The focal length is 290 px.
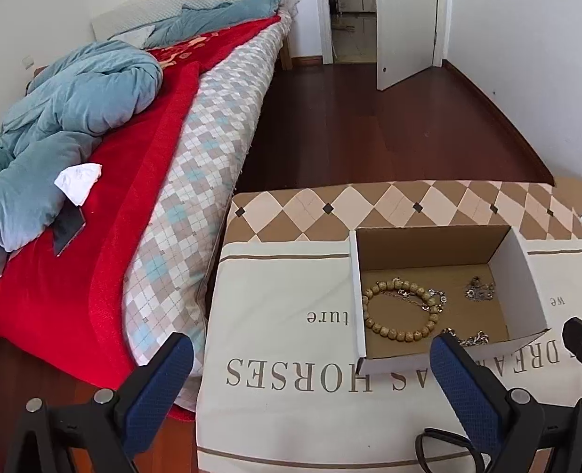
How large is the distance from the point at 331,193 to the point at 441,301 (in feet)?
0.676

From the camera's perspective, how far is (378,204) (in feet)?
1.219

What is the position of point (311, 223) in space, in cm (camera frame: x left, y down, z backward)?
(-2.7, -1.7, -36.8)

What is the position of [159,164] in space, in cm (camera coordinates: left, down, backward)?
(22.1, -12.2, -44.0)

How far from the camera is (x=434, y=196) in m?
0.367

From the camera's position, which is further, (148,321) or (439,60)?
(439,60)

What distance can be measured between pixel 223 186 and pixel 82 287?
276 mm

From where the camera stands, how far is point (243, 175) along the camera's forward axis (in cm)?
116.5

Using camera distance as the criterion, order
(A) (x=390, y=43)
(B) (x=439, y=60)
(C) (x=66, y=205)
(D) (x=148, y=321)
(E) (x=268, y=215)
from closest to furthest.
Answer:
(D) (x=148, y=321), (E) (x=268, y=215), (C) (x=66, y=205), (A) (x=390, y=43), (B) (x=439, y=60)

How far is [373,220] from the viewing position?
0.356 meters

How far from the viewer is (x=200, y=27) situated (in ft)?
4.317

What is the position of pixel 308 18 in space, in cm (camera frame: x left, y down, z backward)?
(-9.0, -155.3, -161.9)

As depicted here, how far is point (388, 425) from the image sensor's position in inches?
8.26

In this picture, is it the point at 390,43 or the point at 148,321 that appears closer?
the point at 148,321

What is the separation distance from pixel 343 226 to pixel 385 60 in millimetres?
1513

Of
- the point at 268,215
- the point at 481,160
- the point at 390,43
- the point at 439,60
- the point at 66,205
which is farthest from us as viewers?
the point at 439,60

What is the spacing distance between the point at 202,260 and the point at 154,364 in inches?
12.69

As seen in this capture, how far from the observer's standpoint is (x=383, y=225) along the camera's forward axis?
349 mm

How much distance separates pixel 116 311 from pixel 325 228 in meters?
0.275

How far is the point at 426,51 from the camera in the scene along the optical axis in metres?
1.614

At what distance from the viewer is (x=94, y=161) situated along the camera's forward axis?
19.74 inches

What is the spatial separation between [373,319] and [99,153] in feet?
2.072
